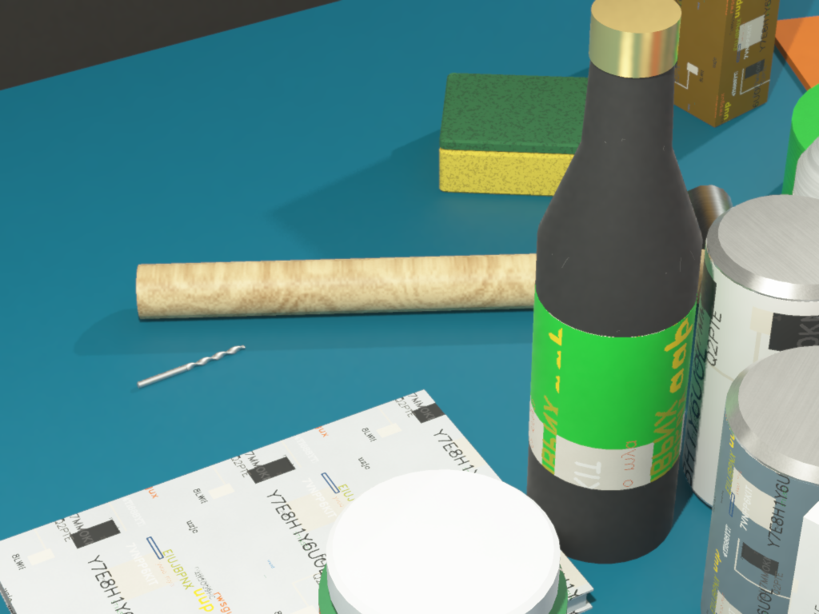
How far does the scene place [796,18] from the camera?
3.579 ft

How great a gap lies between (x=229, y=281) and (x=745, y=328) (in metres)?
0.258

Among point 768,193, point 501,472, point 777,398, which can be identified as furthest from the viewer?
point 768,193

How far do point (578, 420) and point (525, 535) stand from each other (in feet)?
0.443

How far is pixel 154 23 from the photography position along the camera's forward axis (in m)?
1.169

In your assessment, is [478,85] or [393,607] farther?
[478,85]

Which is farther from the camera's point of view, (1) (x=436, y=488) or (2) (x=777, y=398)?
(2) (x=777, y=398)

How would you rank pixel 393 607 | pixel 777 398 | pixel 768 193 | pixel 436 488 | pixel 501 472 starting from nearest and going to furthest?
pixel 393 607, pixel 436 488, pixel 777 398, pixel 501 472, pixel 768 193

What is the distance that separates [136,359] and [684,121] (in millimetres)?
333

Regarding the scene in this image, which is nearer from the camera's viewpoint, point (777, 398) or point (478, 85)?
point (777, 398)

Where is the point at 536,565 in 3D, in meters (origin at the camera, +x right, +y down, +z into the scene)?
(0.038, 0.078, 0.577)

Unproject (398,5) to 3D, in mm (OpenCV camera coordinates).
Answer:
(-6, -175, 1116)

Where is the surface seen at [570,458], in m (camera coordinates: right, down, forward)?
(0.061, 0.058, 0.729)

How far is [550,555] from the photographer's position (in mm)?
580

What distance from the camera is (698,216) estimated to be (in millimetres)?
904

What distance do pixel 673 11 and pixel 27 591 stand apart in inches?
12.88

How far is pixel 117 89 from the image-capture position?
1.045 m

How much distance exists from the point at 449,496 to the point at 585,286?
0.373 ft

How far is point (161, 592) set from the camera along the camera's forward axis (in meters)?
0.733

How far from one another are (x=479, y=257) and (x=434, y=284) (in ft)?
0.085

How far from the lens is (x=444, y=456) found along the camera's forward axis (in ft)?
2.599

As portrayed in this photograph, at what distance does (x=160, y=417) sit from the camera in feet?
2.722

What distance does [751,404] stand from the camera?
0.666 meters
